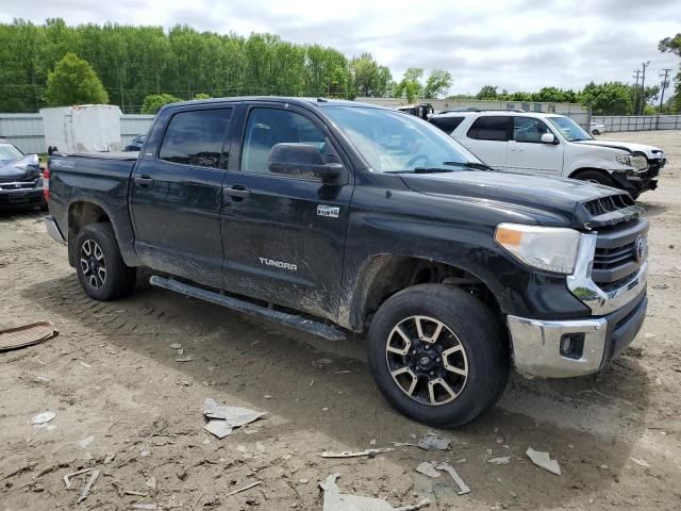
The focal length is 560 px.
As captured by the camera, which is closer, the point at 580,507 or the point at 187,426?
the point at 580,507

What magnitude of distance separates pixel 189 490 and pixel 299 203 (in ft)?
6.03

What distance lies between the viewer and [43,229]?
9836mm

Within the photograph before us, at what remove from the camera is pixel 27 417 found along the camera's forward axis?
3.46 metres

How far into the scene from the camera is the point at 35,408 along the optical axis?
11.7ft

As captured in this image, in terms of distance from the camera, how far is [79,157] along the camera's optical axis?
18.4ft

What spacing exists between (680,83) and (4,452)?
94606mm

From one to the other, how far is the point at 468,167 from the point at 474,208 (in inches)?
44.0

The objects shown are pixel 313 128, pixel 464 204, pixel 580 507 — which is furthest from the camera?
pixel 313 128

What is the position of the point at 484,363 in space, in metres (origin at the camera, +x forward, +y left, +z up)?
(3.02, -0.77, -0.58)

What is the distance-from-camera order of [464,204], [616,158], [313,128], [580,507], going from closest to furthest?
[580,507] < [464,204] < [313,128] < [616,158]

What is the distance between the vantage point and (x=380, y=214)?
3379 millimetres

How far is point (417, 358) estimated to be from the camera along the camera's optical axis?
3273mm

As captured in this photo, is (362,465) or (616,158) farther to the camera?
(616,158)

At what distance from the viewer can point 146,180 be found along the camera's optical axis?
15.6 ft

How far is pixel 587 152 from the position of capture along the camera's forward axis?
409 inches

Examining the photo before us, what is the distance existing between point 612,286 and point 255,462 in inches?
84.7

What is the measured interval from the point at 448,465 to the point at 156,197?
315 cm

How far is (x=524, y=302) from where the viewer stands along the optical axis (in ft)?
9.45

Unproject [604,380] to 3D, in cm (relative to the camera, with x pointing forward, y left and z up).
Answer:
(391, -184, -87)

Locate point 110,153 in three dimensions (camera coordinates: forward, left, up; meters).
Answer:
(5.75, 2.35, 1.04)

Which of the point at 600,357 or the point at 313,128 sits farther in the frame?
the point at 313,128

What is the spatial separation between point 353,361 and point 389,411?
841 millimetres
